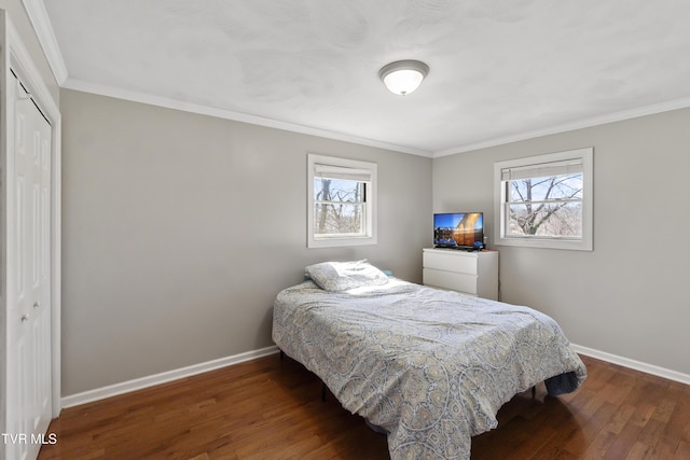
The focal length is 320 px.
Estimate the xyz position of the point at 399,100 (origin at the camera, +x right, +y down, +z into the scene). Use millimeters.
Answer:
(481, -1142, 2791)

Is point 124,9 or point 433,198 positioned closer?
point 124,9

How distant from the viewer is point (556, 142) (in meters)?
3.51

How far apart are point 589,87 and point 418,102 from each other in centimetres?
131

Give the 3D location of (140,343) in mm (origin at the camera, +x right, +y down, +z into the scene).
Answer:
(-1718, 952, 2658)

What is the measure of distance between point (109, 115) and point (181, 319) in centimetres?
179

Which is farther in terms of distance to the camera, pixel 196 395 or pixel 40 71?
pixel 196 395

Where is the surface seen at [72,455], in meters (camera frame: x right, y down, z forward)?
(-1.62, 1.34, 1.88)

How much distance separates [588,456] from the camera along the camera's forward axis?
1.86 m

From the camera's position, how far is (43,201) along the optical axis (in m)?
2.00

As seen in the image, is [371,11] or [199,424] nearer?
[371,11]

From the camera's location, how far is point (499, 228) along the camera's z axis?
4.06m

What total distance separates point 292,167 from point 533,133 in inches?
110

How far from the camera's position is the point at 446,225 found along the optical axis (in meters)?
4.29

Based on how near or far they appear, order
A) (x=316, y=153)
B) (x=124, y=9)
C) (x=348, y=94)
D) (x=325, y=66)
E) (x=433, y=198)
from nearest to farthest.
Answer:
(x=124, y=9), (x=325, y=66), (x=348, y=94), (x=316, y=153), (x=433, y=198)

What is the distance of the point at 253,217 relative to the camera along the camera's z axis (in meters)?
3.22

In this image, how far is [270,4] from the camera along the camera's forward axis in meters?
1.57

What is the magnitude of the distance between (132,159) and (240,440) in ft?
7.51

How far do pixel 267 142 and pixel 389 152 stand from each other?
1777 millimetres

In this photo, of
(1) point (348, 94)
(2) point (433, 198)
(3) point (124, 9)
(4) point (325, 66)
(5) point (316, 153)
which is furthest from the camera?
(2) point (433, 198)

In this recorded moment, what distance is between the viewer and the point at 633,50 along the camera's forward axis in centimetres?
195

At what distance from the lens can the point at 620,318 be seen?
10.2 ft

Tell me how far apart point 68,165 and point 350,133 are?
265 centimetres
